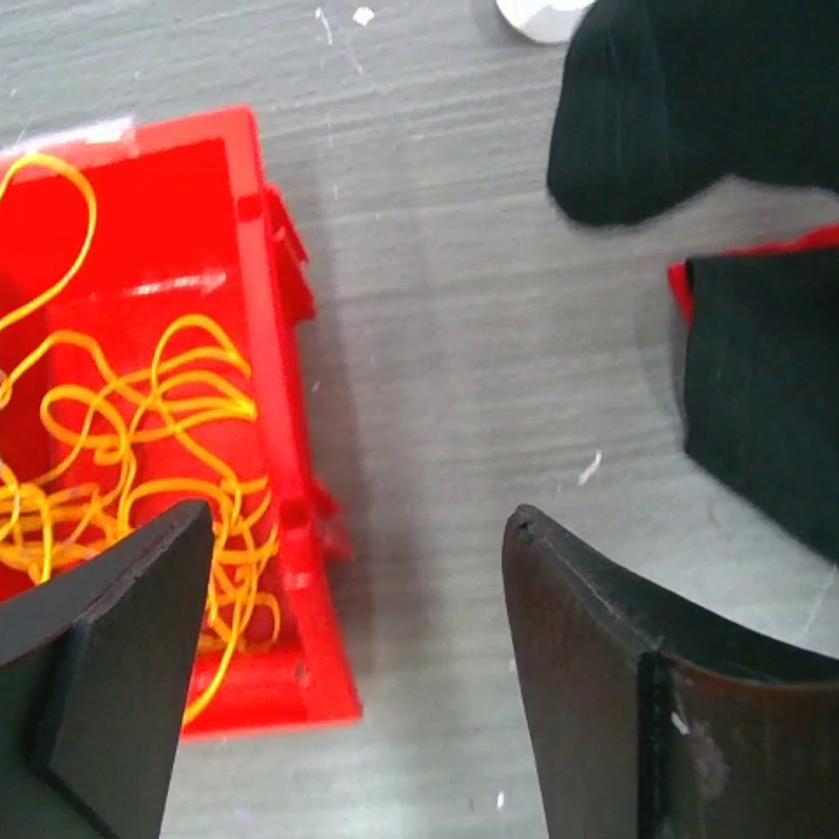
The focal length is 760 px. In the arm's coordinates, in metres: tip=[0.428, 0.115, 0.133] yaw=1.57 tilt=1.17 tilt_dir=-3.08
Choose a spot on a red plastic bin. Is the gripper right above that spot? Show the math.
Red plastic bin: at (198, 252)
Going straight down, the gripper lands at: (408, 579)
Offset right in the picture ≈ -0.072 m
Offset up in the picture ≈ 0.117 m
Picture right, in the arm's axes = (cos(yaw), sin(yaw)) = (cos(1.57), sin(1.57)) = (0.001, 1.000)
Picture up, in the arm's axes = (-sin(yaw), cos(yaw)) = (-1.000, 0.001)
Move = offset right * picture right + offset up * picture up = -0.072 * (0.001, 1.000) + 0.117 * (-1.000, 0.001) = (-0.117, -0.072) m
New position = tip + move = (0.428, 0.115) + (-0.117, -0.072) = (0.311, 0.043) m
Distance to move = sqrt((-0.117)^2 + (-0.072)^2) = 0.137 m
Lined up (within 0.02 m)? 0.137 >= 0.02, so no
